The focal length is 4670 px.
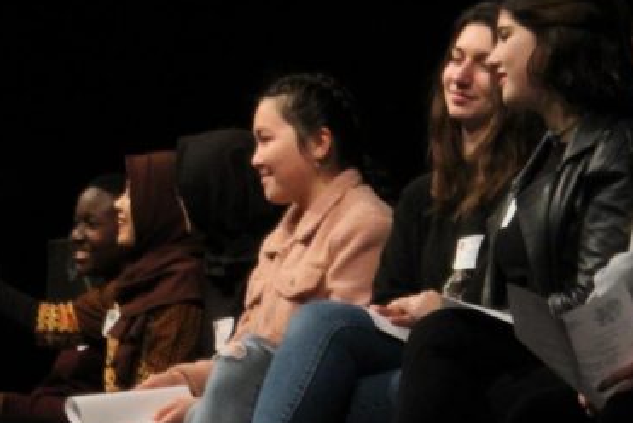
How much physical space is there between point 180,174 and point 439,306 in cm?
228

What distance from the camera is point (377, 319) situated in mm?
6319

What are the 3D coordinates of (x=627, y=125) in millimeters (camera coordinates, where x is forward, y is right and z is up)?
(6357, 421, 117)

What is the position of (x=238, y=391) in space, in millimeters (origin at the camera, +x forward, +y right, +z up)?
(6707, -113, -258)

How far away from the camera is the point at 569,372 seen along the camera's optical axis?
5.26m

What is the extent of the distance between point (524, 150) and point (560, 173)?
79 centimetres

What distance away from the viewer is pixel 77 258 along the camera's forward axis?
30.8ft

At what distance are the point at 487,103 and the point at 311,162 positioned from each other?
1.74 feet

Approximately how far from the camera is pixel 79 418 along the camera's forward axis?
24.0ft

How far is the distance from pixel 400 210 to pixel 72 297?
265 cm

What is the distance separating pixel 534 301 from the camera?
17.3ft

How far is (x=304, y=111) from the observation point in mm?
7668

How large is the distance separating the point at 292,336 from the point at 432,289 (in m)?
0.88

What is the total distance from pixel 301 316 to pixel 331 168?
140cm

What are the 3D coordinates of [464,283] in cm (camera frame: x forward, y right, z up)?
(681, 22, -11)

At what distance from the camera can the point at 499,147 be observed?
716cm

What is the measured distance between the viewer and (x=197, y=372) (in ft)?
24.4

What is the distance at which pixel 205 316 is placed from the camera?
8.34m
